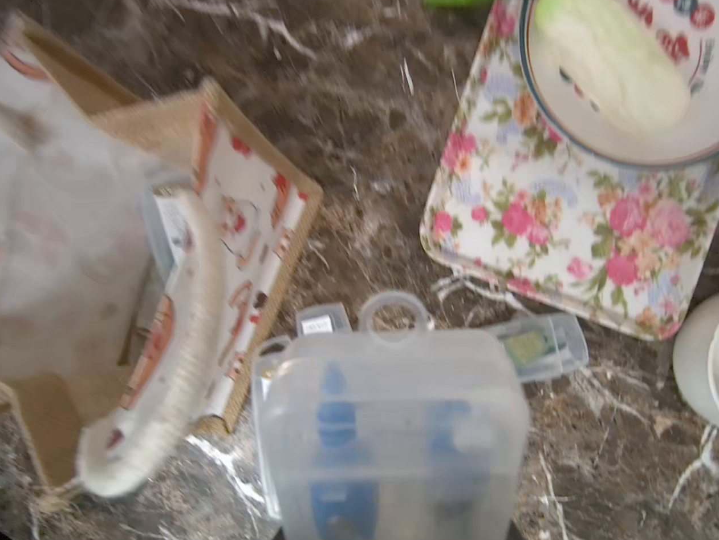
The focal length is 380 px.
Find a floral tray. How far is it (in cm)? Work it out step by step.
Pixel: (590, 236)
Endpoints: (454, 121), (718, 217)
Size in pixels = sqrt((718 - 454)**2 + (217 - 121)**2) = 281 px
Real size ~ 21.5 cm
Distance = focal length * real size / size in pixels = 380 * 21.5 / 281 = 29.1 cm
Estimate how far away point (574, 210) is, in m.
0.314
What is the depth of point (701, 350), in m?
0.268
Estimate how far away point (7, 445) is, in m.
0.359
